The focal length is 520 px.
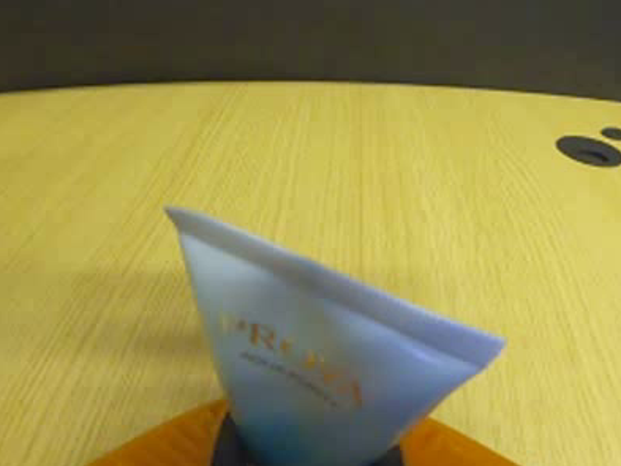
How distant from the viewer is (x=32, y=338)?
20.3 cm

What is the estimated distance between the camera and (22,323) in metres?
0.211

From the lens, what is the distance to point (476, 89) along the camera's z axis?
1.612 feet

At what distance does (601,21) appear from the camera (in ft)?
1.389

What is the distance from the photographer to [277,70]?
1.572 feet

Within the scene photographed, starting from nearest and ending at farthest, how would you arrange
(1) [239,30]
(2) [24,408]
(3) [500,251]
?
(2) [24,408] < (3) [500,251] < (1) [239,30]

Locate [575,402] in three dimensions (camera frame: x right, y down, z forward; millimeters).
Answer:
(109, 79, 175)

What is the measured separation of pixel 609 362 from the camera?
190mm

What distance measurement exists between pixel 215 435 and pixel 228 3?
0.447m

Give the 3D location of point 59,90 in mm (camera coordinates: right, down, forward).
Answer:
(-283, -181, 493)

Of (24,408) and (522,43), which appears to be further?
(522,43)

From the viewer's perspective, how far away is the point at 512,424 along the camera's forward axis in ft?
0.555

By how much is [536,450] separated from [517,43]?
450 mm

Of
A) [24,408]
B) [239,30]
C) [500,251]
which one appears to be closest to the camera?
[24,408]

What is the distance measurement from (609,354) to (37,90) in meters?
0.596

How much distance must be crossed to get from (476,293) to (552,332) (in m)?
0.044

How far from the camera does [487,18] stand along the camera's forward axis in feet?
1.430

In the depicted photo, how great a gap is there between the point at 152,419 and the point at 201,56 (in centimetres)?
41.1

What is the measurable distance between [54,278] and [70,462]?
4.73 inches

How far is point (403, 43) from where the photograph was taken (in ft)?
1.510

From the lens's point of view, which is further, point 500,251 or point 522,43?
point 522,43

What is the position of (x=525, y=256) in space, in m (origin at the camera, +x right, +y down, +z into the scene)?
(0.117, 0.015, 0.255)
